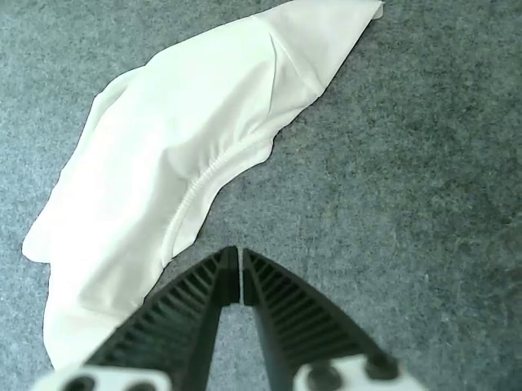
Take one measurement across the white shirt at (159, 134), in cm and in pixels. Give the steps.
Real size ≈ 11.9 cm
Endpoints: (105, 88), (221, 187)
Apparent size = √((221 − 105)² + (187 − 88)²) = 153 px
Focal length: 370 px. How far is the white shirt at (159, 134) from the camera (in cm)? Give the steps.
Depth = focal length × real size / apparent size = 370 × 11.9 / 153 = 28.8 cm
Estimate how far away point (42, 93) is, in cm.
35.8
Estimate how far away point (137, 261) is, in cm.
29.6
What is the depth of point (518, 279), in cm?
26.4
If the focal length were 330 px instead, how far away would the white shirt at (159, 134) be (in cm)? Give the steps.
Depth = focal length × real size / apparent size = 330 × 11.9 / 153 = 25.7 cm
